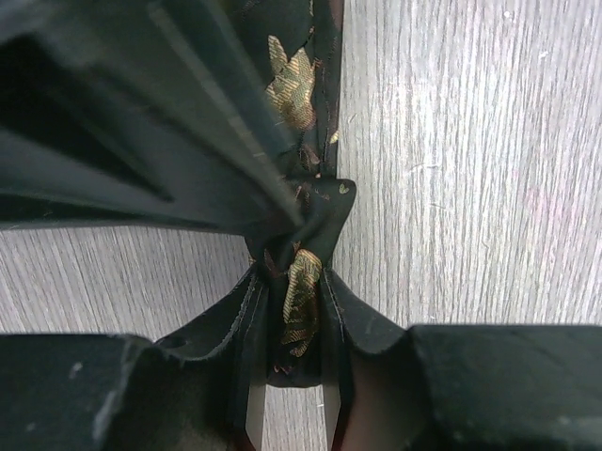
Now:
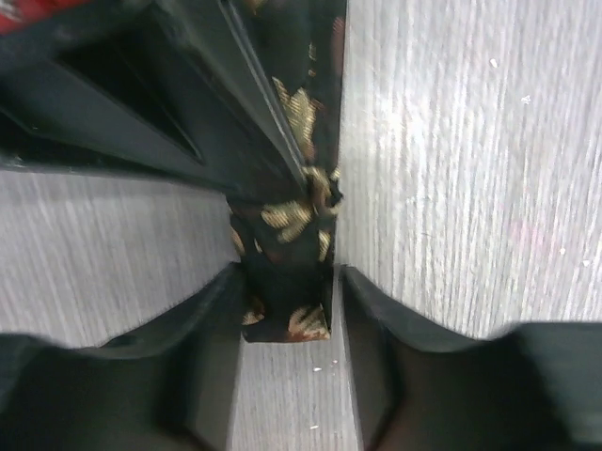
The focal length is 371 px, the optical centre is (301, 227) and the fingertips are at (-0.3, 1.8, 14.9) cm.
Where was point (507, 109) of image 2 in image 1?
[522, 66]
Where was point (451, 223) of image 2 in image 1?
[461, 191]
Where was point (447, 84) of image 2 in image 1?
[455, 41]
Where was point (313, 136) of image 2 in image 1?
[313, 99]
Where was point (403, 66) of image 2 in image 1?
[408, 23]
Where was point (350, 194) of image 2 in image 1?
[352, 162]
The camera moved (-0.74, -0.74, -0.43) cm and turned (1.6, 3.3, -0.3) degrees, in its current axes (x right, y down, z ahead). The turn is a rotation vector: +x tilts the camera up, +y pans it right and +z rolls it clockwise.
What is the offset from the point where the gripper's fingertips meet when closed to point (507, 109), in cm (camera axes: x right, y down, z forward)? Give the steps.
Same point in image 1: (522, 66)
Lens distortion: small
Corrected for the turn = (522, 66) rotated by (-1.6, -3.3, 0.3) degrees = (492, 84)
Parallax in y = 84 - 109 = -25 px
Pixels from centre = 84 - 227 = -143 px
Depth = (focal length · move down - pixels from centre · move ahead) / parallax = (371 · (-0.74) - (-143) · (-0.43)) / (-25) = (-274.54 - 61.49) / (-25) = -336.03 / (-25) = 13.4 cm
Right of the camera = (x - centre x) · depth / focal length = (507 - 301) · 13.4 / 371 = 7.4 cm
Down from the camera = (y - centre y) · depth / focal length = (109 - 227) · 13.4 / 371 = -4.3 cm
Offset = (right, down, depth) - fingertips = (7.4, -4.3, 13.4) - (-0.3, 1.8, 14.9) = (7.7, -6.1, -1.5) cm
If I closed now, would that point be between the fingertips? no
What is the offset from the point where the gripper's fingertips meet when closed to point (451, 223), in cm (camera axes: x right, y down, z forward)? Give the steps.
Same point in image 1: (461, 191)
Lens distortion: small
Corrected for the turn = (461, 191) rotated by (-1.6, -3.3, 0.3) degrees = (436, 203)
Parallax in y = 203 - 223 = -20 px
Pixels from centre = 203 - 227 = -24 px
Depth = (focal length · move down - pixels from centre · move ahead) / parallax = (371 · (-0.74) - (-24) · (-0.43)) / (-20) = (-274.54 - 10.32) / (-20) = -284.86 / (-20) = 14.2 cm
Right of the camera = (x - centre x) · depth / focal length = (451 - 301) · 14.2 / 371 = 5.7 cm
Down from the camera = (y - centre y) · depth / focal length = (223 - 227) · 14.2 / 371 = -0.2 cm
Offset = (right, down, depth) - fingertips = (5.7, -0.2, 14.2) - (-0.3, 1.8, 14.9) = (6.0, -2.0, -0.7) cm
If I closed now, would that point be between the fingertips? no
